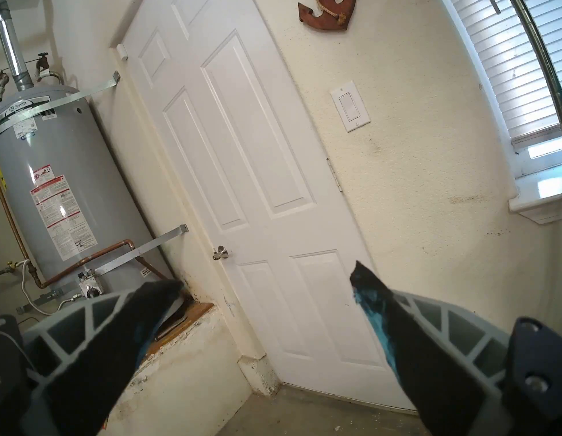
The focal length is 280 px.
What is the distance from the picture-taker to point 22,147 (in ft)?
3.70

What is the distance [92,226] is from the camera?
1270mm

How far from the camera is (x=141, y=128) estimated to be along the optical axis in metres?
1.33

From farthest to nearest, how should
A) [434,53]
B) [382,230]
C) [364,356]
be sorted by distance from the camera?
[364,356], [382,230], [434,53]

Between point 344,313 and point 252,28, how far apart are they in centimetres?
102.5

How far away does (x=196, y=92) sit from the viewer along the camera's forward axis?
1.06m

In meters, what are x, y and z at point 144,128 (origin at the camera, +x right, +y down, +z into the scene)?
(-0.681, -0.447, 1.314)

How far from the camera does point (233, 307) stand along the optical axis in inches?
58.27

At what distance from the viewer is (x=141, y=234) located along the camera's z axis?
1.50 meters

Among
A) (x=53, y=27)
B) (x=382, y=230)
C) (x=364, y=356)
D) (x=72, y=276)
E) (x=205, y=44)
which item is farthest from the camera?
(x=53, y=27)

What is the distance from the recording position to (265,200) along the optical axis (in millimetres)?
1066

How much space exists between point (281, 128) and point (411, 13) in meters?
0.48

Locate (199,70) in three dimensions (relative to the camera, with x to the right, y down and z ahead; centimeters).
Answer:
(-30.6, -56.4, 100.3)

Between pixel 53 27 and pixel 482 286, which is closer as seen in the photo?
pixel 482 286

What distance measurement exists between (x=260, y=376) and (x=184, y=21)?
5.659 ft

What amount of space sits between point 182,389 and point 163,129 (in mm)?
1292

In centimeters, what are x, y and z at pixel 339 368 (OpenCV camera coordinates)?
(26.0, 66.1, 119.8)

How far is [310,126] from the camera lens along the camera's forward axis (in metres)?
0.82

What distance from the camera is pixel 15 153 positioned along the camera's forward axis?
112.0cm

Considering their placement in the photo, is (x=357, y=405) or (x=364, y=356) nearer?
(x=364, y=356)

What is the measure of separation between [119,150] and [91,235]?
563mm

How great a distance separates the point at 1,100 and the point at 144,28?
105.0 cm

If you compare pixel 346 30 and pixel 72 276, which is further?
pixel 72 276
